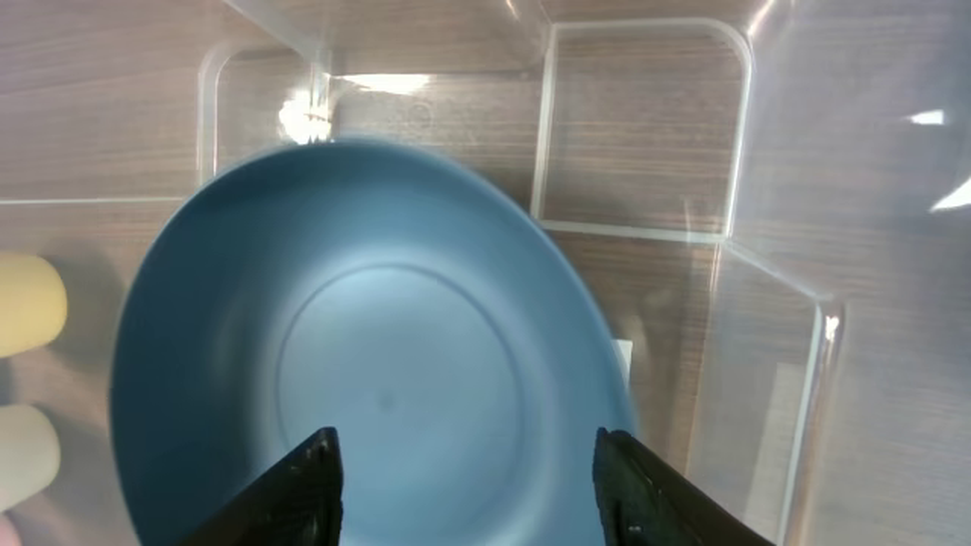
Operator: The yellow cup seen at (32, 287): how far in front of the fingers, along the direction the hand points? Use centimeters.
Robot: 18.2 cm.
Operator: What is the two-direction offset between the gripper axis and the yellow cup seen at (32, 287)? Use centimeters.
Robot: Go 26.4 cm left and 5.6 cm down.
